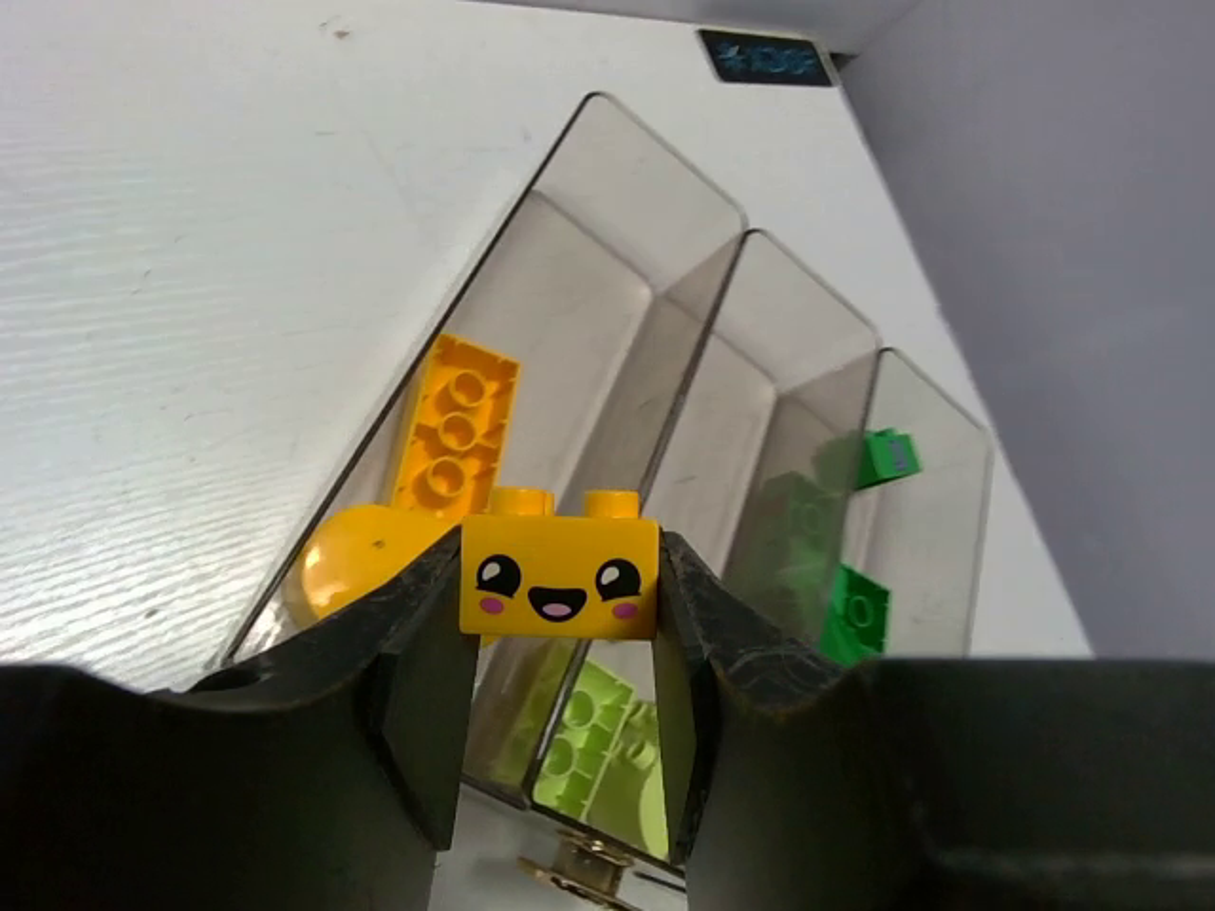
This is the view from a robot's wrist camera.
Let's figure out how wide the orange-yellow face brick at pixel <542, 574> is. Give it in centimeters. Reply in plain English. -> The orange-yellow face brick at pixel <542, 574> is roughly 2.0 centimeters across.
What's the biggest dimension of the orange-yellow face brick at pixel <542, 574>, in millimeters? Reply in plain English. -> The estimated length of the orange-yellow face brick at pixel <542, 574> is 32 millimeters.
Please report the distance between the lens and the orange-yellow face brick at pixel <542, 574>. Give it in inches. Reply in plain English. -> From where the picture was taken, the orange-yellow face brick at pixel <542, 574> is about 4.8 inches away.
